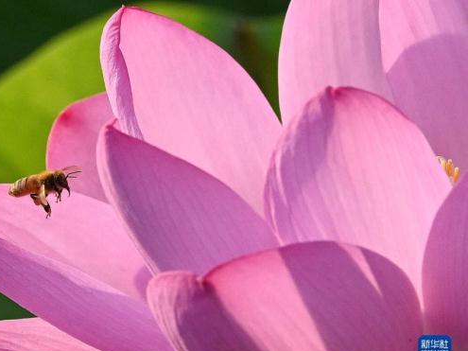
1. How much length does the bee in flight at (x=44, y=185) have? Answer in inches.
0.6 in
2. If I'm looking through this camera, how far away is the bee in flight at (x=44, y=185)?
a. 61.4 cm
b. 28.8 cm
b
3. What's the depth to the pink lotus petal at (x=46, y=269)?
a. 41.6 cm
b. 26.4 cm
b
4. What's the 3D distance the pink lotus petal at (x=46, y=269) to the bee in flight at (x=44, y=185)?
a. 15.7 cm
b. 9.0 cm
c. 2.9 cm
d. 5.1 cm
c
